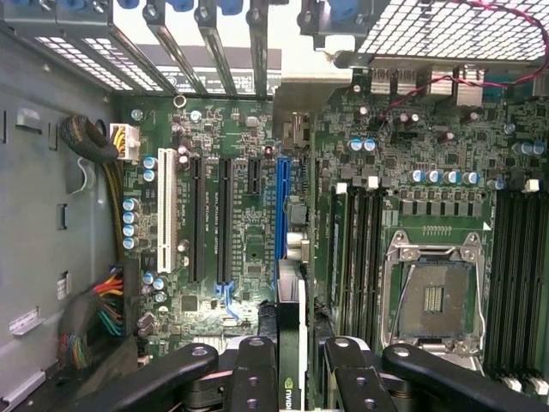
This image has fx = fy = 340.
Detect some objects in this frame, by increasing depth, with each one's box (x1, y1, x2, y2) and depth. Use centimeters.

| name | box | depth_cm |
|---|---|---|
| black cable bundle | [59, 114, 124, 260] | 17.7 |
| black cable bundle | [58, 266, 124, 369] | 20.6 |
| green computer motherboard | [122, 87, 549, 379] | 24.9 |

